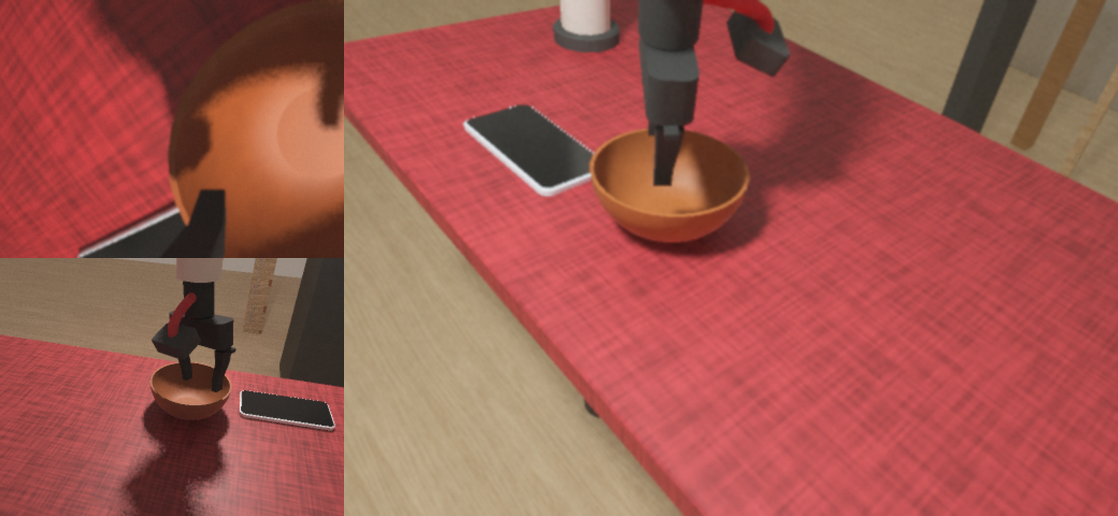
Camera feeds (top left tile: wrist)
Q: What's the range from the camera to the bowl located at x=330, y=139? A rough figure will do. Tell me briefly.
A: I'd say 0.14 meters.
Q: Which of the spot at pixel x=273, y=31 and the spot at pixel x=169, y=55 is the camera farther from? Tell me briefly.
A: It's the spot at pixel x=169, y=55.
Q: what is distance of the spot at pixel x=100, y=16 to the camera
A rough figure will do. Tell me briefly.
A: I'd say 0.16 meters.
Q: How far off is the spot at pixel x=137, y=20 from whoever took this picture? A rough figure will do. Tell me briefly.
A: Somewhere near 0.16 meters.
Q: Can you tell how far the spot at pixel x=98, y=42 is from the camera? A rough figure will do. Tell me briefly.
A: Estimated at 0.17 meters.
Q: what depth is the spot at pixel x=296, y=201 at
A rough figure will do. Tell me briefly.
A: It's roughly 0.15 meters from the lens.
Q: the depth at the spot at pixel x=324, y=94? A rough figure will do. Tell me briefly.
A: That's 0.13 meters.
